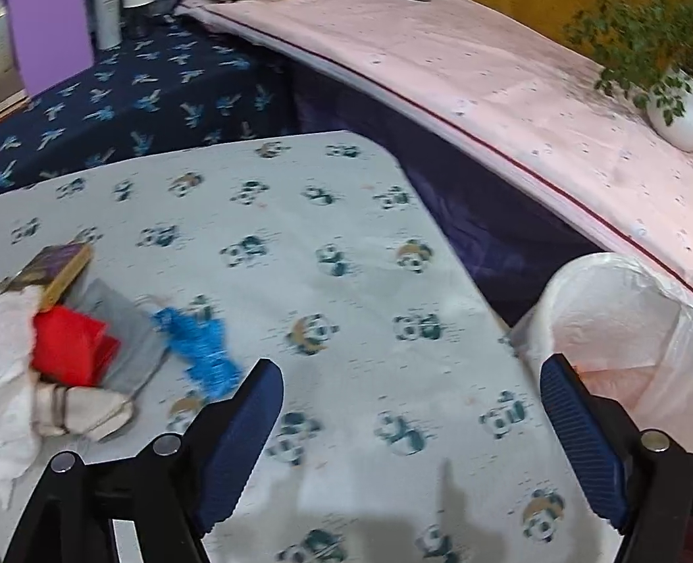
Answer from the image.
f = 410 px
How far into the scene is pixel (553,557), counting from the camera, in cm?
Around 18.7 cm
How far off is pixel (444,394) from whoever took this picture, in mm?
Around 261 mm
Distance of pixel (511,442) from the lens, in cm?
Around 23.8 cm
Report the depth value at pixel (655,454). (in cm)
Around 6.0 cm
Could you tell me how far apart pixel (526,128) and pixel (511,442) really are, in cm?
Around 35.6 cm
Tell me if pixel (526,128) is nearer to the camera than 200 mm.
No
